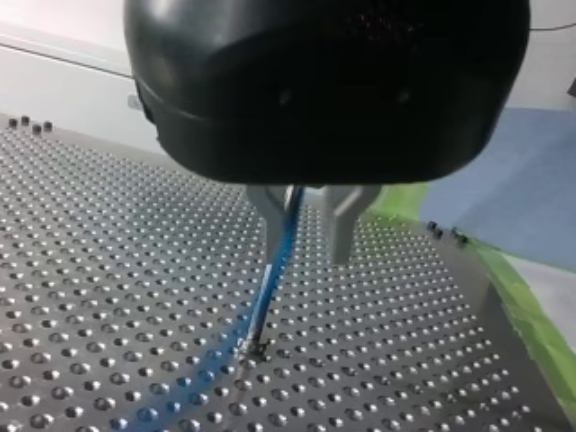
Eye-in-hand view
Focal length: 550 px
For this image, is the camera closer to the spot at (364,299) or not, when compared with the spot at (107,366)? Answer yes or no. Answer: no
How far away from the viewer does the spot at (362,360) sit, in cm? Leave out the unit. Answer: 33.9
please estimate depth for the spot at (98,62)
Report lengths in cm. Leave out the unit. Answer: 112.7
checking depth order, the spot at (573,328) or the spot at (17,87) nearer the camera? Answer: spot at (573,328)
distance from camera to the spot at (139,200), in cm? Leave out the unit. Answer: 51.1
